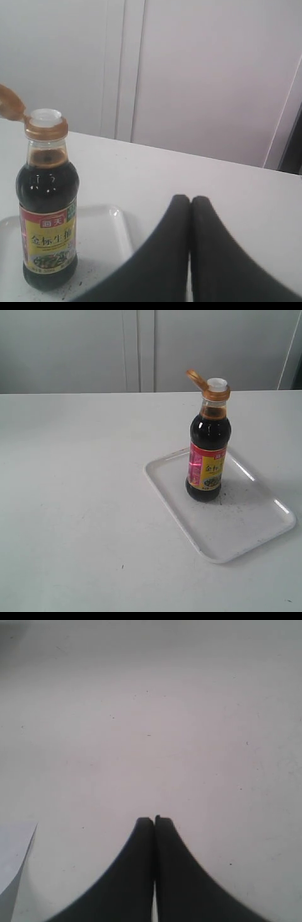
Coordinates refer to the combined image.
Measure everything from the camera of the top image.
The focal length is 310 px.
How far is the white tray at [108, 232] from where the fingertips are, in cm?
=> The white tray at [108, 232] is 43.5cm away.
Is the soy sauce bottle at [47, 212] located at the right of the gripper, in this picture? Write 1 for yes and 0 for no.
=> 0
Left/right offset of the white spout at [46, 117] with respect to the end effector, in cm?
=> From here, 14.8cm left.
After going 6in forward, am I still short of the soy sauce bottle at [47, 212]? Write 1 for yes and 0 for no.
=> 1
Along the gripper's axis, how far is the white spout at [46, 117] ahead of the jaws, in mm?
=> The white spout at [46, 117] is 218mm ahead.
